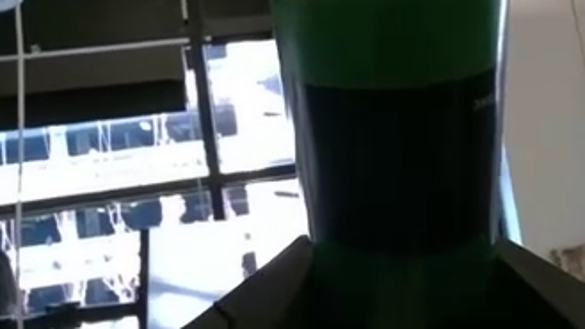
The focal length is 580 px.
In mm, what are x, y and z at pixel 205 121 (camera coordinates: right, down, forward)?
(-478, -239, 3281)

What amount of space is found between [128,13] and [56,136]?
2.545 feet

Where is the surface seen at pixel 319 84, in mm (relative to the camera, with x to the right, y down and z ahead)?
(4, -11, 81)

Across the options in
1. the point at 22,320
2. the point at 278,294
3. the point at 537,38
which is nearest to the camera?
the point at 278,294

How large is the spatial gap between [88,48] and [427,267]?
3.390 meters

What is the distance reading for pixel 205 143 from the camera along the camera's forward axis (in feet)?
10.703

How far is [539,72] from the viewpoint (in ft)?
10.106

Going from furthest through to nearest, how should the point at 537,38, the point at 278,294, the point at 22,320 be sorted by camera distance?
1. the point at 537,38
2. the point at 22,320
3. the point at 278,294

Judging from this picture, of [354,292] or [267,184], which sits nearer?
[354,292]

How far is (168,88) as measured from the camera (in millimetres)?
3258

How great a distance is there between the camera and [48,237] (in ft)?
10.271

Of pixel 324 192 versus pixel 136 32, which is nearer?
pixel 324 192

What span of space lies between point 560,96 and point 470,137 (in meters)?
3.350

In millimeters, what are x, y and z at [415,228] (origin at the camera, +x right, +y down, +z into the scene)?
(18, 9, 84)

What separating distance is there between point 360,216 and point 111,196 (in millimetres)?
3241

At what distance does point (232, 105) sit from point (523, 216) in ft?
5.683

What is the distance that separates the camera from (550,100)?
3.069m

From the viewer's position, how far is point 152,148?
127.12 inches

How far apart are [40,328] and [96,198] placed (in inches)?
85.47

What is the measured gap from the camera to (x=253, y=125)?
10.861 feet

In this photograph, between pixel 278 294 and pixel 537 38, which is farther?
pixel 537 38

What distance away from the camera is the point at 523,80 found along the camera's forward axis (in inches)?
121.23

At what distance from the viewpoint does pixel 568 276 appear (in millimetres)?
82
